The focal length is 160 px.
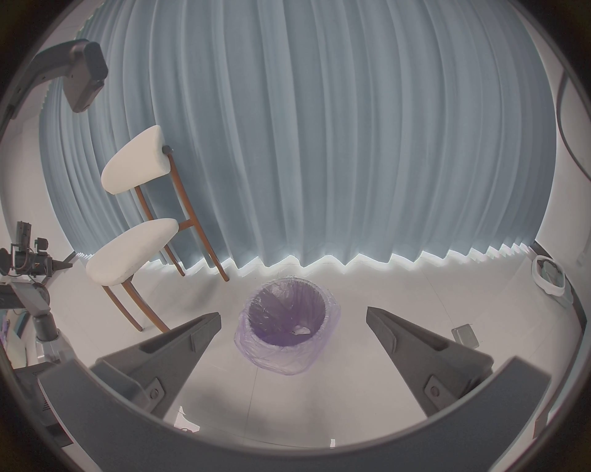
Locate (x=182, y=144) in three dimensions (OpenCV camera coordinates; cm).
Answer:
(-53.7, -43.6, 59.0)

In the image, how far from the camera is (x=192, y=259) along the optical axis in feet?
3.115

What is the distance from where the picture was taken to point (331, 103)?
19.94 inches

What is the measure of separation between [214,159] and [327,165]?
0.504 m

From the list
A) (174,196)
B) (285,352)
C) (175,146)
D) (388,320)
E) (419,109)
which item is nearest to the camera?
(388,320)

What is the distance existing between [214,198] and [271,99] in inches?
19.66

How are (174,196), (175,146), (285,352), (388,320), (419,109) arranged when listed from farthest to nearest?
(174,196)
(175,146)
(419,109)
(285,352)
(388,320)

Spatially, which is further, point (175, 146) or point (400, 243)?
point (400, 243)

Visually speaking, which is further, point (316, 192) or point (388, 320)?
point (316, 192)

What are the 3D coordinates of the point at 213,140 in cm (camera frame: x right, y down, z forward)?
(-35.6, -41.7, 58.2)

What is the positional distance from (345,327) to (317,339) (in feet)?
1.030

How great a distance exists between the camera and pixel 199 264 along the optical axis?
101.3 cm

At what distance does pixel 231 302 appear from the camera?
0.745 m

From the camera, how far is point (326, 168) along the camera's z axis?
2.162 ft

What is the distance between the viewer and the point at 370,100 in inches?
18.23

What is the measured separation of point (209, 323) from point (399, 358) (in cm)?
10.5

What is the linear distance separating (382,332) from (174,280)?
1222 millimetres

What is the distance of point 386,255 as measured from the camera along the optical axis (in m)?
0.796

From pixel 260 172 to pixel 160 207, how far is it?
24.10 inches

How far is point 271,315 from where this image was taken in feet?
1.500

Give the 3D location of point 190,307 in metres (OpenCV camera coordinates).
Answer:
(-0.558, 0.377, 0.714)

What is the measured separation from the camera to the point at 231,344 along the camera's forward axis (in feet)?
1.809
